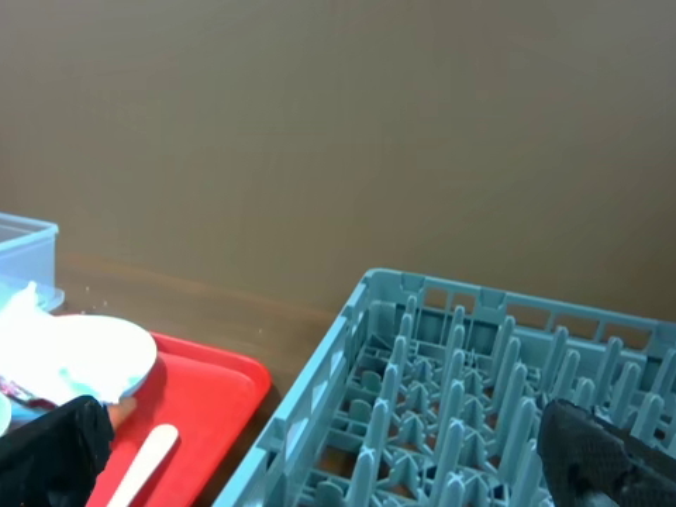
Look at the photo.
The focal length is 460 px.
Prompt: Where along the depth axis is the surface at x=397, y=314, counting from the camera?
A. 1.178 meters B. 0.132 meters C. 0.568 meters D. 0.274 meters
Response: C.

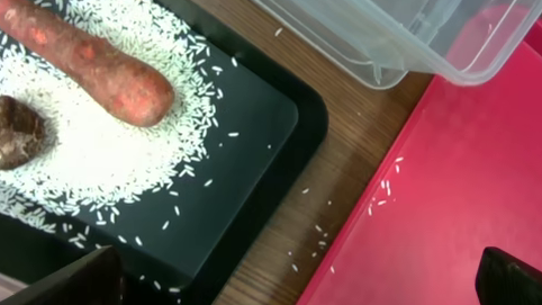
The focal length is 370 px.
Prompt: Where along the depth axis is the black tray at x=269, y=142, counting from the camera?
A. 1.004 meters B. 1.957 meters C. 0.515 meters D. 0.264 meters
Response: D.

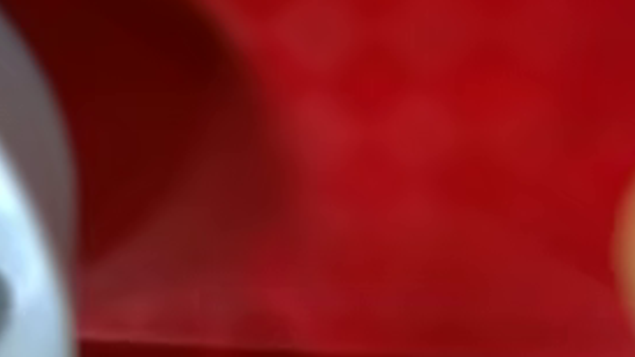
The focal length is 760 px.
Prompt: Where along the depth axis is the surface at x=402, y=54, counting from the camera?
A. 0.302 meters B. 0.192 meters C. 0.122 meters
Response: C.

